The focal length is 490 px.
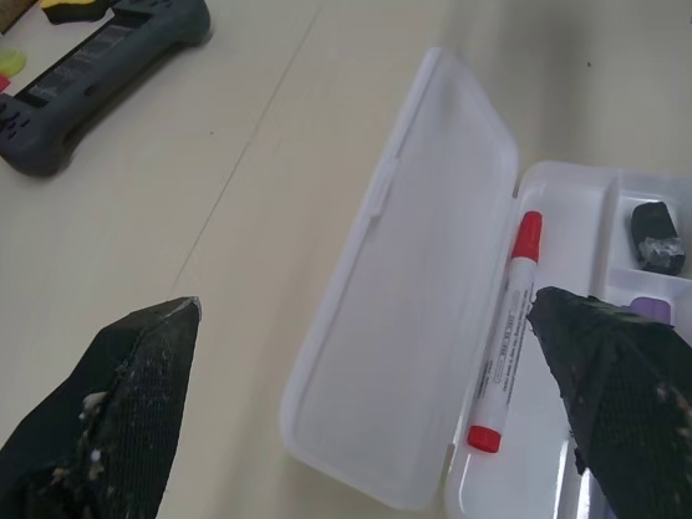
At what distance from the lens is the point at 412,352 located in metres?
0.209

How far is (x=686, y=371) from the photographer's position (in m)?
0.067

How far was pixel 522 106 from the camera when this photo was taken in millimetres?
332

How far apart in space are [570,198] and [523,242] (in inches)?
1.85

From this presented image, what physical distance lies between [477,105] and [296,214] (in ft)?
0.425

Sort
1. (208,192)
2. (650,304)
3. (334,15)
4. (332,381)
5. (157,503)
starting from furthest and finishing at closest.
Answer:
1. (334,15)
2. (208,192)
3. (650,304)
4. (332,381)
5. (157,503)

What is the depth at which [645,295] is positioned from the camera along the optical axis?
247 millimetres

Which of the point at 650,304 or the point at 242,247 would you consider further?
the point at 242,247

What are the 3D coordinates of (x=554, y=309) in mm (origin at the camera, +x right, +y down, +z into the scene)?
(40, 10, 95)

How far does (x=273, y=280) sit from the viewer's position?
297 millimetres

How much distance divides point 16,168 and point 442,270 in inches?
13.74

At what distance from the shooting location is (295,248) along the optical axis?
1.007 ft

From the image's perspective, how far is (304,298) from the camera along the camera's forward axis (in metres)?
0.284

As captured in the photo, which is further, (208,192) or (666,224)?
(208,192)

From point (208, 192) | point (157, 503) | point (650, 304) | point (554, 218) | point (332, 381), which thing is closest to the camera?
point (157, 503)

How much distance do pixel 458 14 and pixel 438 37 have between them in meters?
0.033

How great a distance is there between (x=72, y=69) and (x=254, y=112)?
16.8 cm

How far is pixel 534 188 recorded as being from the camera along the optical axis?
287mm

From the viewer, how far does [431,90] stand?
226mm

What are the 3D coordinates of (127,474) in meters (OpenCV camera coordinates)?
(-0.030, 0.029, 0.065)

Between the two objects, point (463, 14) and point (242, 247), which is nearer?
point (242, 247)

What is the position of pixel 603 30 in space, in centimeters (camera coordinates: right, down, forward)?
(18.3, -16.3, 35.7)

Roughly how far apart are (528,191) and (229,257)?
18.5 cm
